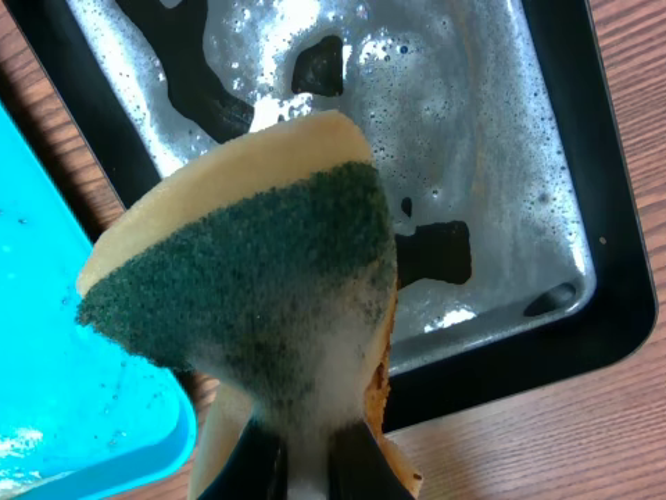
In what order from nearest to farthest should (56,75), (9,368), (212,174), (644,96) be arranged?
(212,174) → (56,75) → (644,96) → (9,368)

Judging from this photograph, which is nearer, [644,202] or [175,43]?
[175,43]

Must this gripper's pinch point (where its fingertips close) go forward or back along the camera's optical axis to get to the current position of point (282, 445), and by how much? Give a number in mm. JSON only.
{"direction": "back", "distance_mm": 22}

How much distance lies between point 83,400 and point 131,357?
4.6 centimetres

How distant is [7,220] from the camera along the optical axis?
0.22 m

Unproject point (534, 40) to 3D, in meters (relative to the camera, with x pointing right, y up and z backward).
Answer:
(0.084, 0.087, -0.192)

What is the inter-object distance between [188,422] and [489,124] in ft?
0.74

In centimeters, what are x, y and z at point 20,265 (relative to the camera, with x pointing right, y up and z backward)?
(-16.8, -0.9, -22.9)

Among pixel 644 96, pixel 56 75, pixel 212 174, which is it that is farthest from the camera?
pixel 644 96

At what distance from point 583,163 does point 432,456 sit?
0.18m

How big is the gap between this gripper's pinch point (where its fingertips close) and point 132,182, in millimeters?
154

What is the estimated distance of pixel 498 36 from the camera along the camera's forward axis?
19.2 cm

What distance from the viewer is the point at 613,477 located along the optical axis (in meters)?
0.27

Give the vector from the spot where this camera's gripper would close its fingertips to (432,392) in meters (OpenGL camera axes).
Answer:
(0.056, -0.038, -0.139)

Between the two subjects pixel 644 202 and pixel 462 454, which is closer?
pixel 644 202

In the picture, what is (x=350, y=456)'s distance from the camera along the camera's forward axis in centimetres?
6.5

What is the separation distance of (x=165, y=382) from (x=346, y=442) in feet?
0.70

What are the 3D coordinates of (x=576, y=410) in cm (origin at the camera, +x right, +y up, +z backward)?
(13.5, -8.9, -25.7)

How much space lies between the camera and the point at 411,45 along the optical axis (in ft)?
0.63

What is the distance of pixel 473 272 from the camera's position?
227 millimetres

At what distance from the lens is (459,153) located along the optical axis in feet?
0.68

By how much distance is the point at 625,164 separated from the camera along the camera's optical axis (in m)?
0.18

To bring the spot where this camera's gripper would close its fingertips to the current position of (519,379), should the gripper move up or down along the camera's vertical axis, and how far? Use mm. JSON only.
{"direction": "down", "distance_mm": 27}

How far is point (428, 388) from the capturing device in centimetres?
23.5

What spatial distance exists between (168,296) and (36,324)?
22.3 cm

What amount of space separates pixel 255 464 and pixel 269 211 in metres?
0.04

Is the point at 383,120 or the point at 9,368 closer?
the point at 383,120
